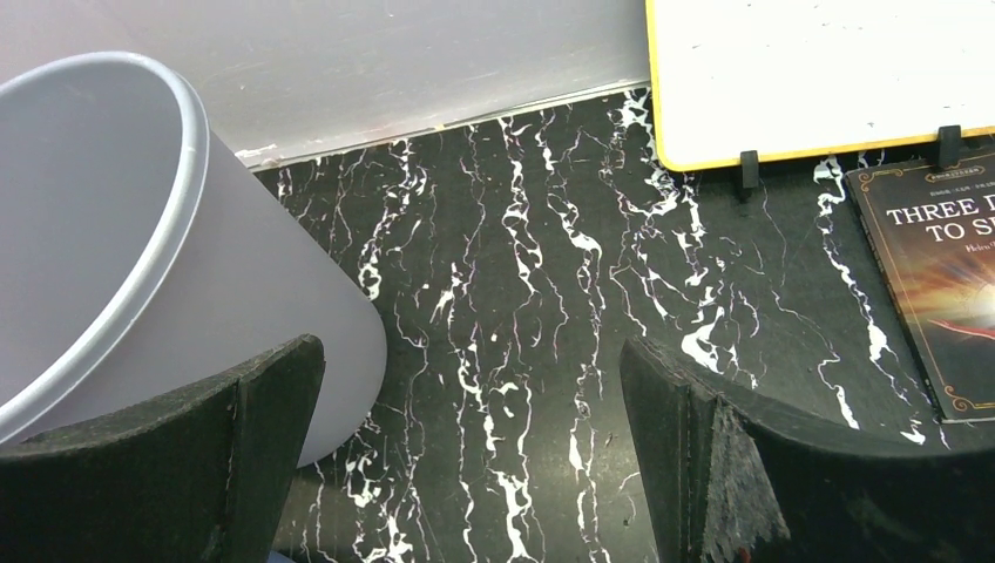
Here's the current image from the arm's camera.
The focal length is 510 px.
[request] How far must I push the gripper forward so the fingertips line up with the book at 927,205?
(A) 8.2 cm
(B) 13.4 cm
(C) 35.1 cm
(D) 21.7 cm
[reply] D
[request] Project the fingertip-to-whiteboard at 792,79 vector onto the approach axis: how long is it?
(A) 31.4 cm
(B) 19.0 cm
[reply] A
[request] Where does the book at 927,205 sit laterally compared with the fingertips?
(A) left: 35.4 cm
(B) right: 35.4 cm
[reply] B
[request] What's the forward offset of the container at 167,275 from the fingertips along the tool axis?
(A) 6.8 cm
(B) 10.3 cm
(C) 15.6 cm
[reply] A
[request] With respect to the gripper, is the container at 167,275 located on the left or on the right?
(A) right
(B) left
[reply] B
